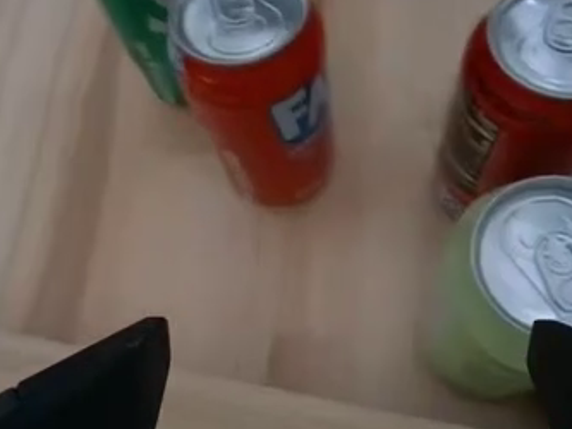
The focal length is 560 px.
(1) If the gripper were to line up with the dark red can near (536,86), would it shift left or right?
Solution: right
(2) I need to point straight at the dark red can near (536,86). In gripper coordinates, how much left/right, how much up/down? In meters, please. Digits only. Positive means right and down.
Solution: (0.07, -0.04)
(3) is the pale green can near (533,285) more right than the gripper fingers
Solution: Yep
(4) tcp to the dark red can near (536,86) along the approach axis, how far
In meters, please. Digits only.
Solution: 0.10
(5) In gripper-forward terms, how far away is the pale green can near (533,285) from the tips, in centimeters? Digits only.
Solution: 6
